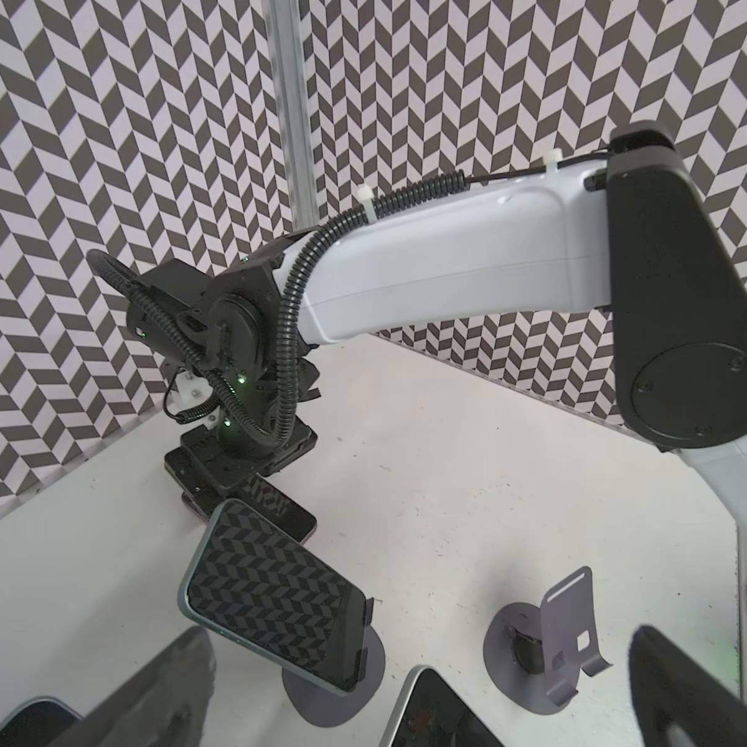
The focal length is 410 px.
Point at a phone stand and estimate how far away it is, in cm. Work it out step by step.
Location: (531, 667)
Edges: (492, 679), (596, 626)
Span in pixels = sqrt((596 - 492)^2 + (679 - 626)^2) = 117 px
Physical span: about 10.1 cm
Depth = focal length * physical span / span in pixels = 410 * 10.1 / 117 = 35.4 cm
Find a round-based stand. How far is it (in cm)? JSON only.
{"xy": [327, 709], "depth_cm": 33.7}
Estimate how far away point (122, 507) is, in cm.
45.5
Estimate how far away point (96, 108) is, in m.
0.421
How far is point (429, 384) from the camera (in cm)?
63.4
